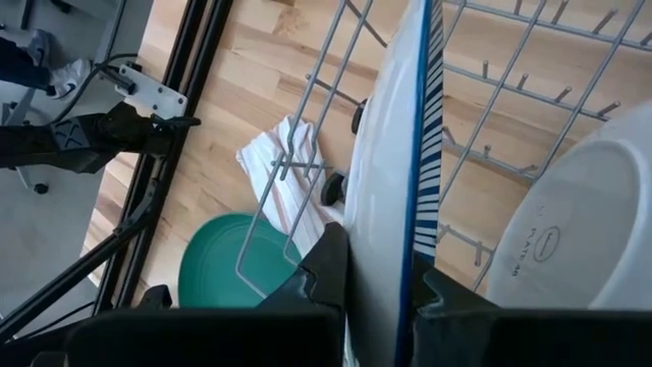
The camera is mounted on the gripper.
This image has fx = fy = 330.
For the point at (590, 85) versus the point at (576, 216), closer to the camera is the point at (576, 216).
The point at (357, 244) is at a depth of 3.3 inches.
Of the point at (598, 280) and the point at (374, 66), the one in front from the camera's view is the point at (598, 280).
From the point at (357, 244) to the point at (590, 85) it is 13.6 inches.
